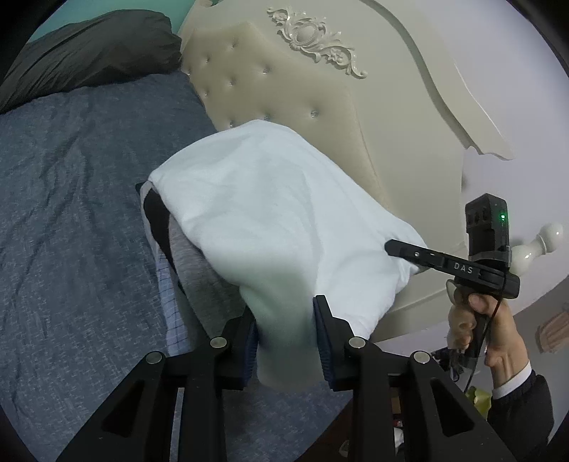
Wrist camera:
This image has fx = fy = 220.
How far does the spot at pixel (120, 285) sit from the spot at pixel (216, 357)? Answer in cm.
=> About 32.2 cm.
camera to the spot at pixel (440, 314) distance pls
Answer in cm.
=> Estimated at 37.2 cm.
Looking at this photo, what's the depth of the spot at pixel (216, 357)? Answer in cm.
=> It's 6.4 cm away.
Which one's further back, the spot at pixel (458, 260) or the spot at pixel (341, 66)?
=> The spot at pixel (341, 66) is farther.
What is the direct line distance between the spot at pixel (458, 260) and the spot at pixel (440, 314)? Answer in cm.
=> roughly 31.6 cm
I'd like the distance from the camera to the spot at pixel (392, 203). Answer in cm.
=> The depth is 38.5 cm.
Estimate the distance between the camera and the spot at pixel (120, 285). Answer in cm.
=> 27.3 cm, roughly.
